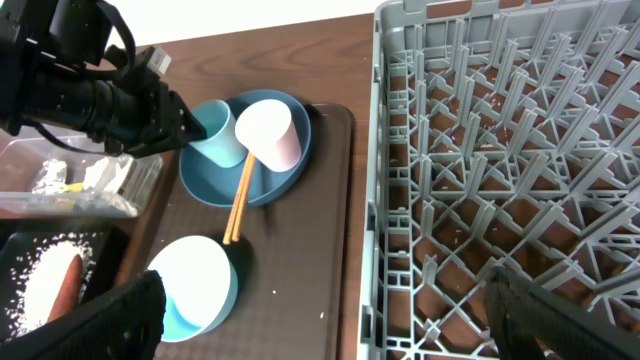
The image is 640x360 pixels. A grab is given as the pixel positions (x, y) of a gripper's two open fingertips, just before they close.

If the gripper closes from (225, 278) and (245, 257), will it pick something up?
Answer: No

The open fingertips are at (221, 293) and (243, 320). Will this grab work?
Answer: Yes

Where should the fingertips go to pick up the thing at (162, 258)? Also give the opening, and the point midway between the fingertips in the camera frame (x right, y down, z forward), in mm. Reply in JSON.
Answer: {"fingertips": [[204, 292], [221, 231]], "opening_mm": 79, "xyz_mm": [-133, 106, 417]}

